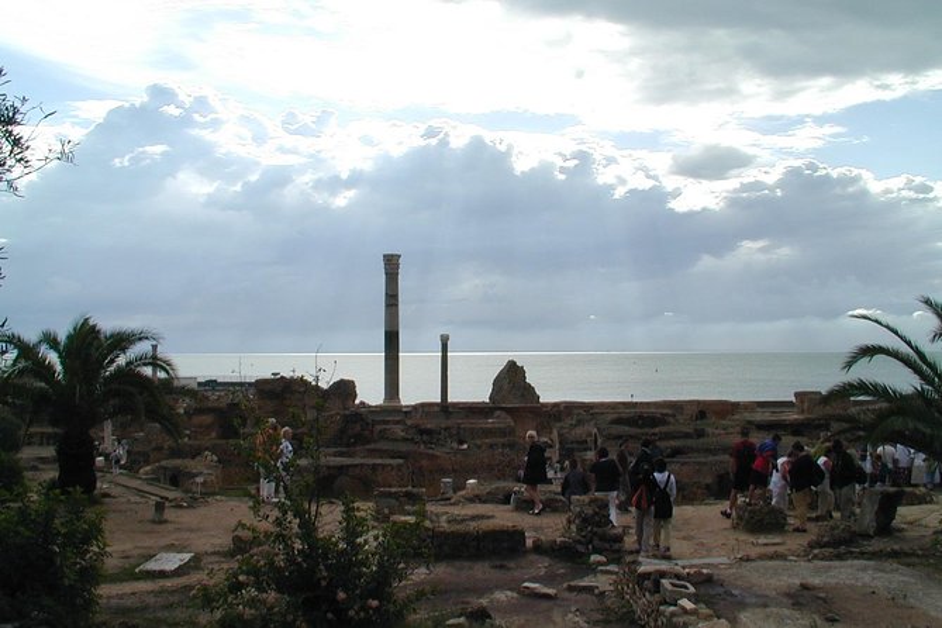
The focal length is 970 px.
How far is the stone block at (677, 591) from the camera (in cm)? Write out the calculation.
Edges: (659, 589), (696, 592)
Actual span ≈ 35.4 cm
Span in the image = √((696 - 659)² + (592 - 589)²) = 37 px
Depth = focal length × actual span / span in the image = 970 × 35.4 / 37 = 928.1 cm
